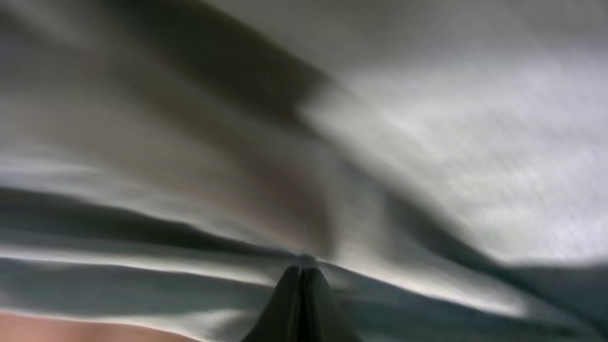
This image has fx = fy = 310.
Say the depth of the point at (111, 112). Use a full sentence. The distance between the lens and the point at (111, 112) is 80mm.
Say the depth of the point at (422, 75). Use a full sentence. The distance between the lens and the point at (422, 75) is 68mm.
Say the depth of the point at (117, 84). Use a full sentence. The distance between the lens and the point at (117, 84) is 75mm.
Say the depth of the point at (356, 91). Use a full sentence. The distance between the lens and the point at (356, 91) is 72mm.
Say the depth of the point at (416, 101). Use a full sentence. The distance between the lens and the point at (416, 101) is 72mm.
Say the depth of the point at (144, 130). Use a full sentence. The distance between the lens and the point at (144, 130) is 83mm.
